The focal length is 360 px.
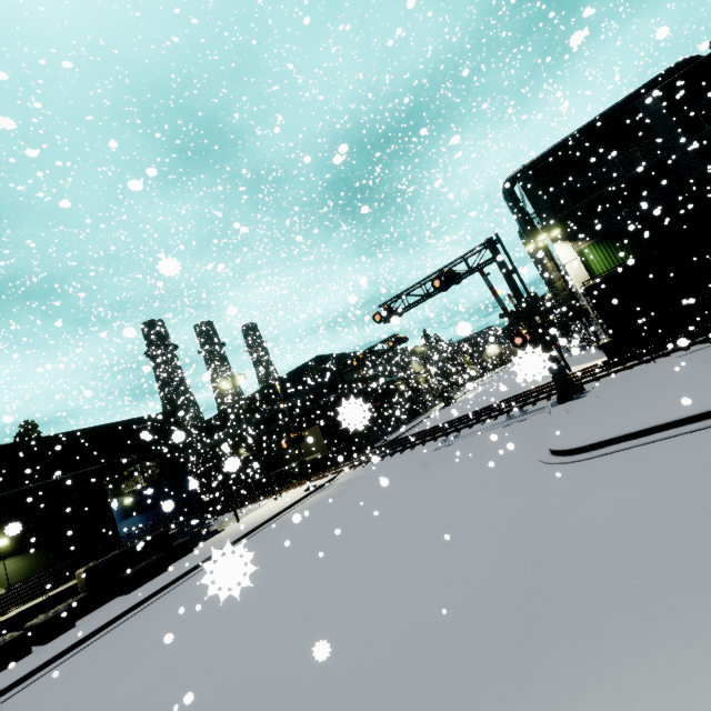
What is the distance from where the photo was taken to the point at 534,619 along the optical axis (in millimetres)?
4711

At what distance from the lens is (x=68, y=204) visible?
3.38 metres

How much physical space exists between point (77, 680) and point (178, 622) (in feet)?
8.22

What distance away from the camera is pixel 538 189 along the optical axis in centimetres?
2677

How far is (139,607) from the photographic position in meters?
13.8

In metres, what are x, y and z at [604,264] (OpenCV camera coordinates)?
(17.66, -6.41, 25.17)

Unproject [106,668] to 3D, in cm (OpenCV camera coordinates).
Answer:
(-658, 825, 938)

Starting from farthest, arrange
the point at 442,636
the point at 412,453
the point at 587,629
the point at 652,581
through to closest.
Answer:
the point at 412,453, the point at 442,636, the point at 652,581, the point at 587,629

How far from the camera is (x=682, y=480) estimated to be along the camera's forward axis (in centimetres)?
649

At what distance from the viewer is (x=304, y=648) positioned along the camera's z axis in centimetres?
636

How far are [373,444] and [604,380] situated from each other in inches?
936

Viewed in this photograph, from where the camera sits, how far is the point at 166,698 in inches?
263

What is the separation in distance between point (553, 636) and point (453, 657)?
1.29 meters

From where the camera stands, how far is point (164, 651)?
882 centimetres

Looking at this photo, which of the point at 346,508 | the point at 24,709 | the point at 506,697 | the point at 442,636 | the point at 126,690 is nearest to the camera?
the point at 506,697

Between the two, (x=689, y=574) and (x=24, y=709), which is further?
(x=24, y=709)

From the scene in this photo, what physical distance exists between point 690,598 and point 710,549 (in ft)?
3.33

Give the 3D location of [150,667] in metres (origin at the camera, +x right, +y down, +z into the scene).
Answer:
(-4.78, 7.27, 8.29)

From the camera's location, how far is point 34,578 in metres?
16.5

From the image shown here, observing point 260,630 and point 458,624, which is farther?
point 260,630

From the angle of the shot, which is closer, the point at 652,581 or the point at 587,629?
the point at 587,629

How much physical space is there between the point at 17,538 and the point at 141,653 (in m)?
12.5

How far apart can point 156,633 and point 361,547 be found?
21.4 feet
